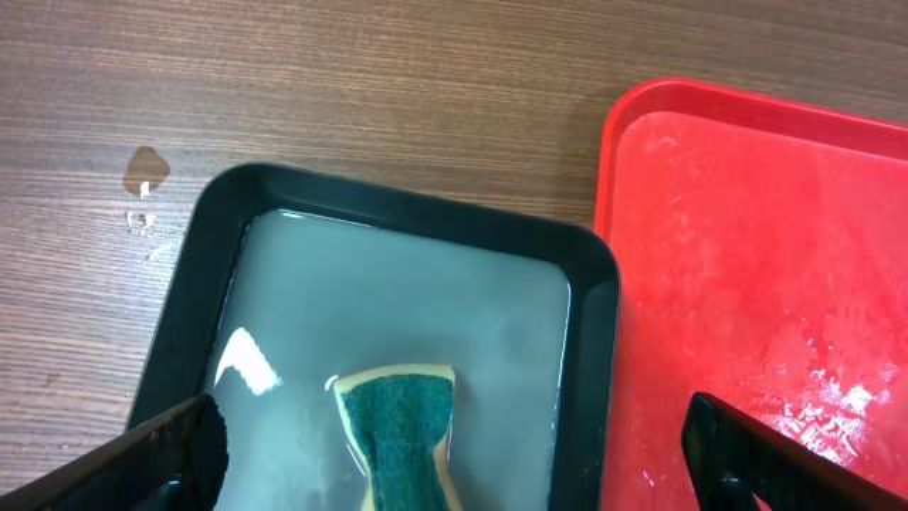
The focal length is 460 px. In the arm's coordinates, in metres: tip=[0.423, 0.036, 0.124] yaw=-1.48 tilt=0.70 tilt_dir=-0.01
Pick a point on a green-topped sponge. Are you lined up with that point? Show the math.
Green-topped sponge: pixel (395, 398)
Spot straight below the gripper: (430, 393)
Gap right in the picture ≈ -0.015 m
Gap up in the picture ≈ -0.002 m
Picture right, in the arm's axes = (cos(yaw), sin(yaw)) = (cos(-1.48), sin(-1.48)) = (0.091, -0.996)
Picture up, in the arm's axes = (-sin(yaw), cos(yaw)) = (0.996, 0.091)
Move = gap right * picture right + gap up * picture up = -0.015 * (0.091, -0.996) + (-0.002) * (0.996, 0.091) = (-0.003, 0.015) m
Target = tip + move = (0.423, 0.036) + (-0.003, 0.015) = (0.420, 0.051) m
Length of the move = sqrt((-0.003)^2 + 0.015^2) = 0.015 m
Lined up (within 0.02 m)? 0.015 < 0.02, so yes
